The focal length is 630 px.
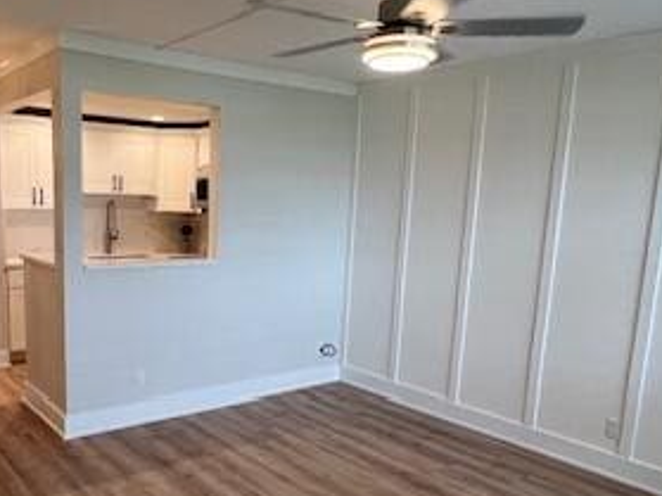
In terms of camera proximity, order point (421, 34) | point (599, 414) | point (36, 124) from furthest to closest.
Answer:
1. point (36, 124)
2. point (599, 414)
3. point (421, 34)

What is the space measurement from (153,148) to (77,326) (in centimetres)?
295

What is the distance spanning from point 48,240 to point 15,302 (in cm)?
85

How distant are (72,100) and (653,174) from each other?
3296mm

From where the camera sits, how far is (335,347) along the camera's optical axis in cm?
538

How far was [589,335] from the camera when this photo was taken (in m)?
3.97

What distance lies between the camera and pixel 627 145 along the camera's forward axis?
3.86 m

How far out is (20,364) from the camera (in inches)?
206

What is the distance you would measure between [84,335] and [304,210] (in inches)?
78.0

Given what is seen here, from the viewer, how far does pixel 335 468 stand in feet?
12.0

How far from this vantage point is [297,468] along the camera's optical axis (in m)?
3.60

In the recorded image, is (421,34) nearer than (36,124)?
Yes

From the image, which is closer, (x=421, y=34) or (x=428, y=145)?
(x=421, y=34)

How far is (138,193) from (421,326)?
126 inches

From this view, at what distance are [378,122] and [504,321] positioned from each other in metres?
1.82

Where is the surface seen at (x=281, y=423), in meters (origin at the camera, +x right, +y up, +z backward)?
(-0.37, -1.24, -4.31)

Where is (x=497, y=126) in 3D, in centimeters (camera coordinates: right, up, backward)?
(103, 75, -439)

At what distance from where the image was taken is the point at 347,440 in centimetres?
410

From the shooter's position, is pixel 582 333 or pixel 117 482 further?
pixel 582 333

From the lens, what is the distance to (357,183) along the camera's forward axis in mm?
5266

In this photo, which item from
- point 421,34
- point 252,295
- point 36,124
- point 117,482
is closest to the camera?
point 421,34

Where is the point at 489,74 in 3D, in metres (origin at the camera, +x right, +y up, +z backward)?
(0.98, 1.09, -4.41)

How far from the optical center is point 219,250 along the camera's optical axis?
446 cm
